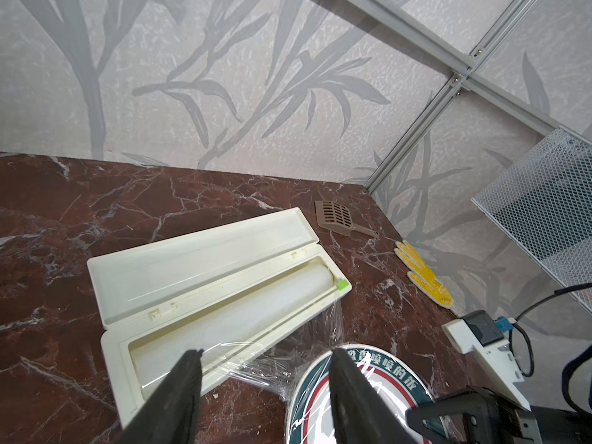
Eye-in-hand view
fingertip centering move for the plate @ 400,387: right by 16.5 cm, down by 21.8 cm
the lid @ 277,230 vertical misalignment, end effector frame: down by 12.1 cm
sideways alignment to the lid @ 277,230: right by 2.2 cm
